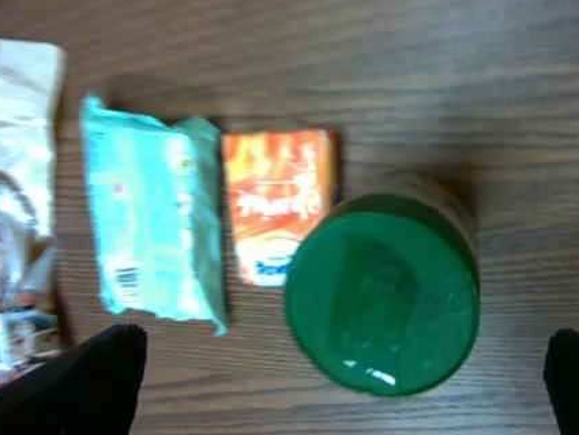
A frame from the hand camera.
Prompt: What would you say the width of the teal packet @ [153, 162] is? Measure in cm.
Response: About 6.9 cm

Prompt: Where along the depth axis is the green-lidded jar @ [383, 272], counting from the camera? Measure in cm.
Response: About 14.2 cm

Prompt: what's the real distance the green-lidded jar @ [383, 272] to the teal packet @ [153, 162]
Measure in cm.
Response: About 13.6 cm

